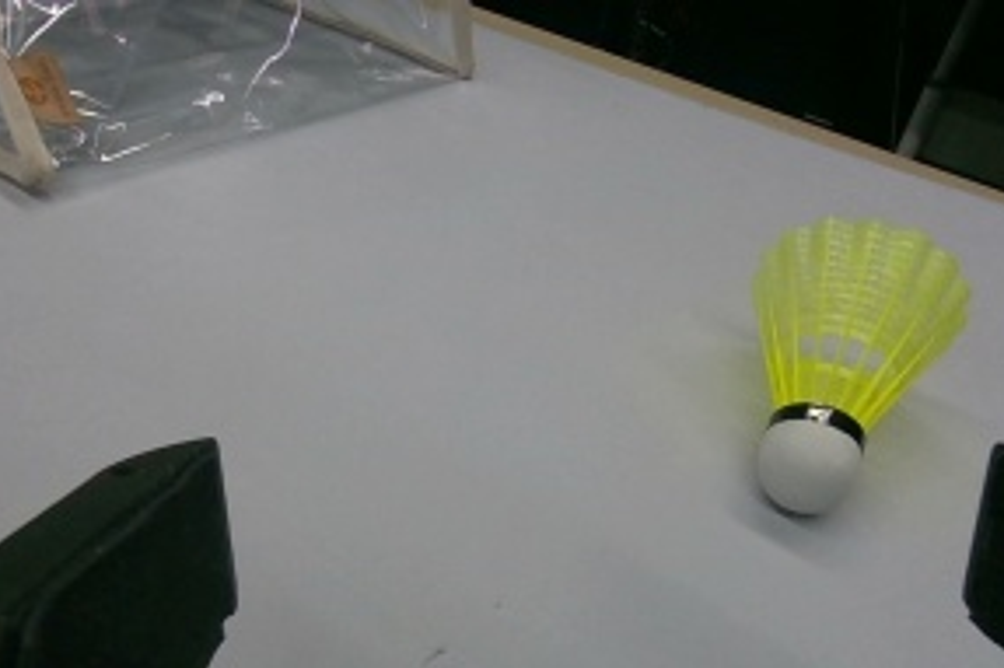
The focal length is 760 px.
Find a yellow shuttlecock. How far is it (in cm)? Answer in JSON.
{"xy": [862, 288], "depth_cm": 21.4}
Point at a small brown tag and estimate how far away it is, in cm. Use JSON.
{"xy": [36, 68], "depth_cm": 29.6}
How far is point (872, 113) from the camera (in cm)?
170.6
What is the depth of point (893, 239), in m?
0.215
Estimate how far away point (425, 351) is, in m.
0.247
